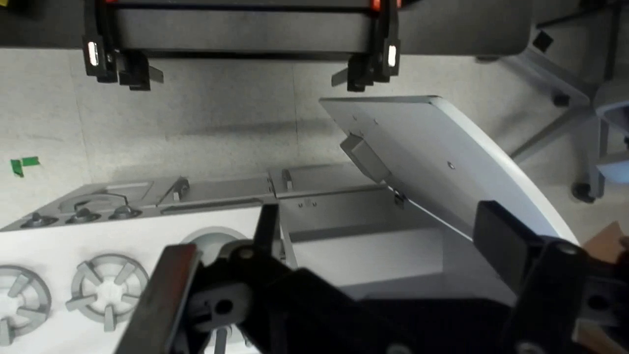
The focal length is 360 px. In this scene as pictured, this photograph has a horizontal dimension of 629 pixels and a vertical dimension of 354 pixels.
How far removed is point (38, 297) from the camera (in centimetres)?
62.4

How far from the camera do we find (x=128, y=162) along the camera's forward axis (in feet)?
3.37

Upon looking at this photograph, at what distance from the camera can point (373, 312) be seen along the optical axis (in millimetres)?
82

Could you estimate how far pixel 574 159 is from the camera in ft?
4.16

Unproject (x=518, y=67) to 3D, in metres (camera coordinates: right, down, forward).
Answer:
(0.668, -0.360, 1.184)

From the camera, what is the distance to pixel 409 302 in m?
0.10

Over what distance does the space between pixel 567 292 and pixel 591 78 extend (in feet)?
4.86

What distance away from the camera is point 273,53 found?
1.209ft

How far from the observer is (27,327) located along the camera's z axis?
0.63 meters

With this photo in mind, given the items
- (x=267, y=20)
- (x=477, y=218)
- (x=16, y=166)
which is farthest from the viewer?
(x=16, y=166)

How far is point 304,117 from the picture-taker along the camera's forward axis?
1.11m

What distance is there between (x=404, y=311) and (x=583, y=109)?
130.2cm

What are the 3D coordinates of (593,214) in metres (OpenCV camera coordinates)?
(1.029, 0.137, 1.329)

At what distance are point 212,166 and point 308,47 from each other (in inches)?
30.76

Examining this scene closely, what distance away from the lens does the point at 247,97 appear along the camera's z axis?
1.07 meters

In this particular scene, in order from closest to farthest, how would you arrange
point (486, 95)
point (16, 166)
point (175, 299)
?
point (175, 299) < point (16, 166) < point (486, 95)

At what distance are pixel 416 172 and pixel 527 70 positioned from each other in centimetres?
99.6

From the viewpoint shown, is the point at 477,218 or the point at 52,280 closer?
the point at 477,218

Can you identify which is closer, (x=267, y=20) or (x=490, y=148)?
(x=490, y=148)

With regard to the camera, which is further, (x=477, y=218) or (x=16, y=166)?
(x=16, y=166)

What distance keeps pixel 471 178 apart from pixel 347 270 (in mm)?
250

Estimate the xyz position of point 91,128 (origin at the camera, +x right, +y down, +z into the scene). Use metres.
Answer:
(-0.611, -0.135, 0.990)
